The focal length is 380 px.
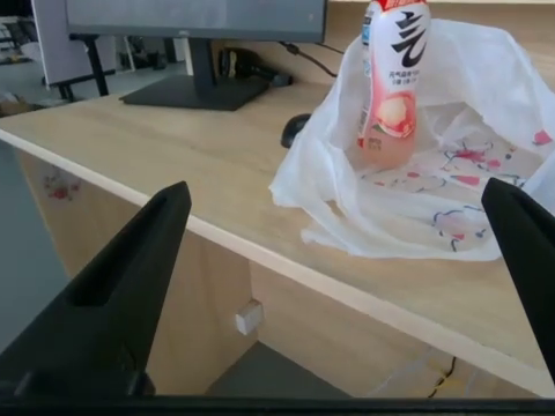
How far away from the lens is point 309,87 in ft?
2.435

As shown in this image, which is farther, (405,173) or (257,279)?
(257,279)

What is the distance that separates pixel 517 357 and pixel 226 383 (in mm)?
1179

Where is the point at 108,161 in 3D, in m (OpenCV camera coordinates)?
(-0.207, -0.058, 0.487)

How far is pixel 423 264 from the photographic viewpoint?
0.278 meters

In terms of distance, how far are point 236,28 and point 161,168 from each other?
314 millimetres

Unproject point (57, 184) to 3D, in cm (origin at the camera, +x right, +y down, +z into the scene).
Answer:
(-39.5, -4.3, 72.1)

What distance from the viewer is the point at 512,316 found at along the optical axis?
232 mm

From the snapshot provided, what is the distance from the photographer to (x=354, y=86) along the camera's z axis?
1.361 ft

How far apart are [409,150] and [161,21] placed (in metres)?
0.505

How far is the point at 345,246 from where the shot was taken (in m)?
0.266

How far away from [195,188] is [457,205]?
261 mm

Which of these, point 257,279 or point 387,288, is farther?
point 257,279

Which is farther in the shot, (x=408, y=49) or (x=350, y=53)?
(x=350, y=53)

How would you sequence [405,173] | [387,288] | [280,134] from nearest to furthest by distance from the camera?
[387,288], [405,173], [280,134]

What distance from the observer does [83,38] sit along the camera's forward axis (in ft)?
2.963

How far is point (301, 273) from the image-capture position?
0.971 feet

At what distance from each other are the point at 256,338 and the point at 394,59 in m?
1.176

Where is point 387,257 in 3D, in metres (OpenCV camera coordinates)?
(0.076, 0.034, 0.257)

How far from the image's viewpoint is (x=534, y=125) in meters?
0.383

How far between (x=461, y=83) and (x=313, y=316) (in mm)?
879

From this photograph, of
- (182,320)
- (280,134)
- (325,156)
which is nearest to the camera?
(325,156)

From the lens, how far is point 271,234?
1.082 feet
